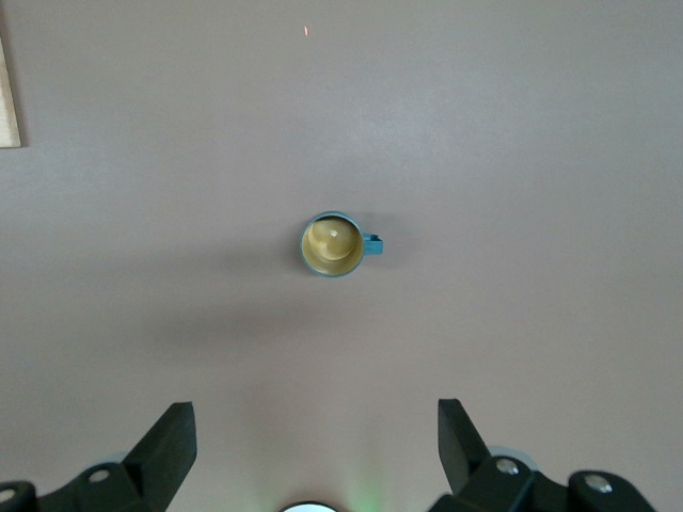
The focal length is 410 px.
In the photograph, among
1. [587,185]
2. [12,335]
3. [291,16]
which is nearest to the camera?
[291,16]

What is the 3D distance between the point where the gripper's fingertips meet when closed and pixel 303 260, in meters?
0.463

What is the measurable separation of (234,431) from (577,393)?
561 millimetres

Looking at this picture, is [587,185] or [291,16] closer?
[291,16]

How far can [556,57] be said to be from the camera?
569 mm

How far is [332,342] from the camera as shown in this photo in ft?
2.117

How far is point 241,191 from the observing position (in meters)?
0.603

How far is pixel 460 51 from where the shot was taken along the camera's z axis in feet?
1.863

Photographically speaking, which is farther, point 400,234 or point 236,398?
point 236,398

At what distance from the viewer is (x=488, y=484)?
9.8 centimetres

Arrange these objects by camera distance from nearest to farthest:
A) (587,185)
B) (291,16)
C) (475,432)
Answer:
(475,432) < (291,16) < (587,185)

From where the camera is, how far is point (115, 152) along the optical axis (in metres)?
0.591

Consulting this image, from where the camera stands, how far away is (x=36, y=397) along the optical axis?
2.168 ft

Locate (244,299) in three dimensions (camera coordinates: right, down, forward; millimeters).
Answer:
(-152, 64, 632)

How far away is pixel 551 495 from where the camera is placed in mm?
100

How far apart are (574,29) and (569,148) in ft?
0.525

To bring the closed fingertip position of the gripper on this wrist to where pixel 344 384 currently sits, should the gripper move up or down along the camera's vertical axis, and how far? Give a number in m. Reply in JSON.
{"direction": "down", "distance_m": 0.143}

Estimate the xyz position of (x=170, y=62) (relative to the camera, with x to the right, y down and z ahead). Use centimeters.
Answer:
(-24.2, -27.2, 57.0)

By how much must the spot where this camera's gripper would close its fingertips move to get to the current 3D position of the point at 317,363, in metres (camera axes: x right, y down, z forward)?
(-0.031, 0.107, 0.488)

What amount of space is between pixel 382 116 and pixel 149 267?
0.411m

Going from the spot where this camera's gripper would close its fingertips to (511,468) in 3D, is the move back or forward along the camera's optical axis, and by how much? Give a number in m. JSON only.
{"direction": "back", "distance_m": 0.062}

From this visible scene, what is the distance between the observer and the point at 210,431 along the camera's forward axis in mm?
673

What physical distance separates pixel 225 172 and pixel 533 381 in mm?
576

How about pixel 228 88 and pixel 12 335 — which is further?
pixel 12 335

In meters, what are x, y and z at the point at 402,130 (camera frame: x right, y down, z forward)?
(0.083, -0.181, 0.587)

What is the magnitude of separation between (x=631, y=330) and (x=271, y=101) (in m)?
0.648

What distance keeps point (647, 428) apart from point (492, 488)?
773 mm
